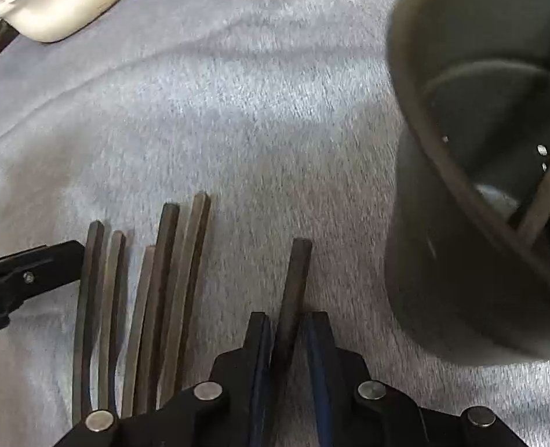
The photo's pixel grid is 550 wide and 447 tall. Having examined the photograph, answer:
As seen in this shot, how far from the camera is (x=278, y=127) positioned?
0.545 feet

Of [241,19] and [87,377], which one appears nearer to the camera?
[87,377]

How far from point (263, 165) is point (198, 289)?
62mm

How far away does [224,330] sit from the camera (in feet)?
0.44

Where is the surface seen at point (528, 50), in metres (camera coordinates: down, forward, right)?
(-0.045, 0.065, 0.064)

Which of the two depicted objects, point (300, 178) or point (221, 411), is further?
point (300, 178)

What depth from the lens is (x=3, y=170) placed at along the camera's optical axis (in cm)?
22.4

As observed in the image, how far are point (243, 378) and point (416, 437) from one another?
46mm

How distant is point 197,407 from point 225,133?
0.436 feet

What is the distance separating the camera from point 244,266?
143 millimetres

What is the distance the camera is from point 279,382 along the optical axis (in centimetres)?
12.2

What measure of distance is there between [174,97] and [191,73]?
1.9 centimetres

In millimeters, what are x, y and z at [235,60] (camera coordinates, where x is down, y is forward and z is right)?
(-96, 193, -24)

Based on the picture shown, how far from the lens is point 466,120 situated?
0.09 meters

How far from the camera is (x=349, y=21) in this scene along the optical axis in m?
0.19

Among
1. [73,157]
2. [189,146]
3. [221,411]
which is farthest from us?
[73,157]

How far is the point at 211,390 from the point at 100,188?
0.474ft

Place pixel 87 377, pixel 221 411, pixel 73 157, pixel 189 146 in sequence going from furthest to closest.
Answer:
1. pixel 73 157
2. pixel 189 146
3. pixel 87 377
4. pixel 221 411

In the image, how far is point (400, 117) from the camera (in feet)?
0.50

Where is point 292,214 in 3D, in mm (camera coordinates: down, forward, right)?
(-4, 147, 7)

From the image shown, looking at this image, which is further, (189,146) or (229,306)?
(189,146)

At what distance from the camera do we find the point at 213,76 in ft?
0.63

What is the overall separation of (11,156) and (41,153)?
0.159 ft
